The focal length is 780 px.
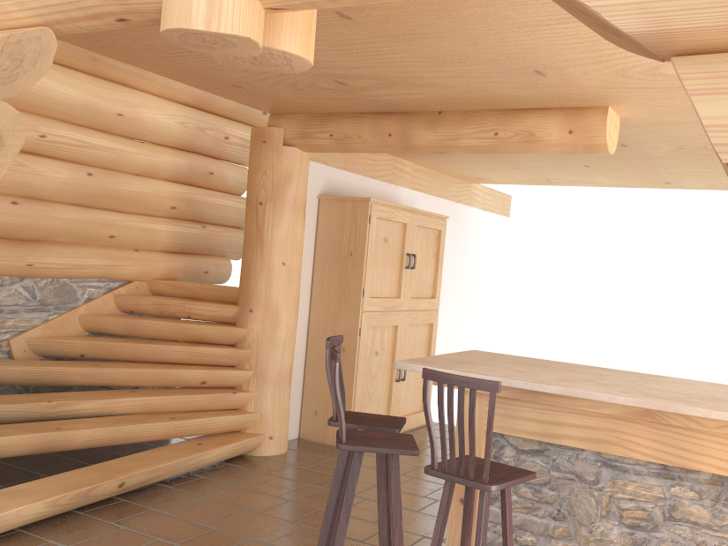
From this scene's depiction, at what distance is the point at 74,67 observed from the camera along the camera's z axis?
6.67 meters

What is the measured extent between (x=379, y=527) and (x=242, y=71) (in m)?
3.17

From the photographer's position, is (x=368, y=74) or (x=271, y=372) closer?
(x=368, y=74)

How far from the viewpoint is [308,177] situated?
24.7ft

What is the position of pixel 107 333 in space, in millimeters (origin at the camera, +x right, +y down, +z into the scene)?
(-2288, 543, 6990)

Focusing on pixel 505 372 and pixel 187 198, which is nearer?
pixel 505 372

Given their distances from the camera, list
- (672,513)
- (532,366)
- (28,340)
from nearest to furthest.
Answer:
(672,513) → (532,366) → (28,340)

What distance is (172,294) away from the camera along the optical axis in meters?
7.51

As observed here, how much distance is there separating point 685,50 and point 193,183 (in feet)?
20.7

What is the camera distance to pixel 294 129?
22.5ft

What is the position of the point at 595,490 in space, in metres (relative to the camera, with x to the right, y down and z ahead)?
(1.16, 1.10, 3.91)

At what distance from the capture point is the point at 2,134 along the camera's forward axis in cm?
424

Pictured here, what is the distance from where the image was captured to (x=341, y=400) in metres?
4.26

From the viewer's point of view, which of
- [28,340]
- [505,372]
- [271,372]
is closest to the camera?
[505,372]

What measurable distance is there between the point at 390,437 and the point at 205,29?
231 cm

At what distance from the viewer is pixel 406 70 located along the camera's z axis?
5.03 meters

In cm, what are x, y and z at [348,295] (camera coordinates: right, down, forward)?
(-15, 21, 750)

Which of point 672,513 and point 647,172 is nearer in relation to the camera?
point 672,513

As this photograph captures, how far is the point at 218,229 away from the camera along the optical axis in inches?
326

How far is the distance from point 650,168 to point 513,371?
479cm

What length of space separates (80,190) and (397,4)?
3.91m

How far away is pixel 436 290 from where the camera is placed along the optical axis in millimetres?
8874

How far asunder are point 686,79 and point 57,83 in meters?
5.48
